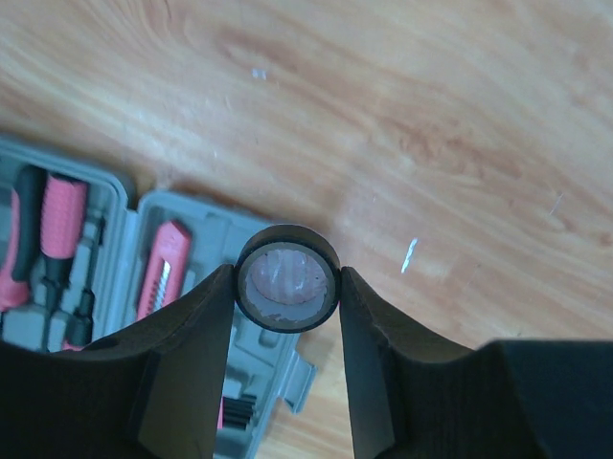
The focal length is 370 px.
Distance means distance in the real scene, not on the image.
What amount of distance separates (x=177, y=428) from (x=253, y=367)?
0.685ft

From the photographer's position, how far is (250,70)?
0.747 ft

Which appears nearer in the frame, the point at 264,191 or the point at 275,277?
the point at 275,277

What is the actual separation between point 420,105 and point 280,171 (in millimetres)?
98

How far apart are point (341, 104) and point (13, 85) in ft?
0.681

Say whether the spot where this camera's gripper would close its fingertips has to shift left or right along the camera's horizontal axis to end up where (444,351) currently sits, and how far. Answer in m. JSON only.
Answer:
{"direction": "right", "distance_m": 0.032}

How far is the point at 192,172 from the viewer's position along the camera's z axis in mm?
247

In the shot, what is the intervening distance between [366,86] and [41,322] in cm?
27.5

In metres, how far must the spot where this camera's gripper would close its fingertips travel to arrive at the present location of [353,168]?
0.117

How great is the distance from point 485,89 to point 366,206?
0.335ft

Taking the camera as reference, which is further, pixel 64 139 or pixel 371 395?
pixel 64 139

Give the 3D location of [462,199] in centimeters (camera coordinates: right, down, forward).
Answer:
(10.6, -1.8, 24.8)

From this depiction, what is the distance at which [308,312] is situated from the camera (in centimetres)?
14.7

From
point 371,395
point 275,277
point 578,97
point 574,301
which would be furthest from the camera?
point 574,301

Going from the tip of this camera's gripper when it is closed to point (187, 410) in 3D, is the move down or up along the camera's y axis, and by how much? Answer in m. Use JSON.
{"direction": "down", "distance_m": 0.022}

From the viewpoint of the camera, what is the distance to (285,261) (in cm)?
14.4

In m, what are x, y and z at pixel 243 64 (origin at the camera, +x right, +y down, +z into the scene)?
(-0.037, -0.099, 0.227)

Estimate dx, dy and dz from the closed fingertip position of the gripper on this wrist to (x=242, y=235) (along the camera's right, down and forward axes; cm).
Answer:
(-3.4, -1.4, 10.1)

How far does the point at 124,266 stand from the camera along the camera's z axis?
0.244m

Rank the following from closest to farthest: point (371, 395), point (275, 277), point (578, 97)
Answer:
point (371, 395), point (275, 277), point (578, 97)

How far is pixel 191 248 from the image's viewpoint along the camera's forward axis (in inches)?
9.98

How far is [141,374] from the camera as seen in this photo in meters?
0.060

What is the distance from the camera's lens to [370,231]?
0.256 metres

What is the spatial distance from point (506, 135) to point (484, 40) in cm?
5.9

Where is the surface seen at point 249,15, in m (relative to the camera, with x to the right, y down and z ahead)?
(-0.032, -0.125, 0.219)

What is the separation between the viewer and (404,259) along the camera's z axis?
26.1 centimetres

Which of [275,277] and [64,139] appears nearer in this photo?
[275,277]
